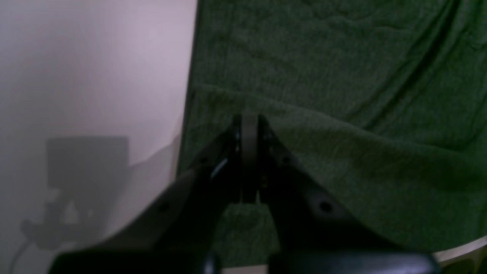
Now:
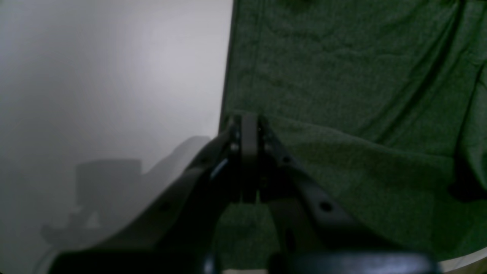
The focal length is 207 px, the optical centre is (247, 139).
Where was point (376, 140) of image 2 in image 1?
[365, 127]
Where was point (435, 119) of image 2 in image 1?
[429, 105]
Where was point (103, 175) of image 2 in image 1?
[36, 162]
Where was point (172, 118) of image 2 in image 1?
[124, 92]
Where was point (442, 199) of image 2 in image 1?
[426, 190]
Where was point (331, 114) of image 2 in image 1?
[318, 95]
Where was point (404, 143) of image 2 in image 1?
[394, 130]
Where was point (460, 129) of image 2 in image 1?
[452, 117]
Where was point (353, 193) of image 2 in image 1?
[337, 184]
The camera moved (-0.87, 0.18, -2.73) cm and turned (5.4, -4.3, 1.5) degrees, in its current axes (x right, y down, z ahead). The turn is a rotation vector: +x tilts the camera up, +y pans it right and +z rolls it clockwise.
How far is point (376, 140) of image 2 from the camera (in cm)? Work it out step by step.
Match in image 1: (365, 127)
Lens distortion: small
Corrected for the turn = (365, 127) rotated by (-5.4, 4.3, -1.5) degrees = (386, 143)
Disparity in x = 386 - 376 = 10 px
Pixels from centre = 386 - 247 = 139 px
Depth = (focal length * move right - pixels from centre * move ahead) / disparity = (207 * (-0.87) - 139 * (-2.73)) / 10 = (-180.09 - (-379.47)) / 10 = 199.38 / 10 = 19.9 cm
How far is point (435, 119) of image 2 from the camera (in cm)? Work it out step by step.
Match in image 1: (429, 105)
Lens distortion: small
Corrected for the turn = (429, 105) rotated by (-5.4, 4.3, -1.5) degrees = (455, 118)
Disparity in x = 455 - 435 = 20 px
Pixels from centre = 455 - 247 = 208 px
Depth = (focal length * move right - pixels from centre * move ahead) / disparity = (207 * (-0.87) - 208 * (-2.73)) / 20 = (-180.09 - (-567.84)) / 20 = 387.75 / 20 = 19.4 cm
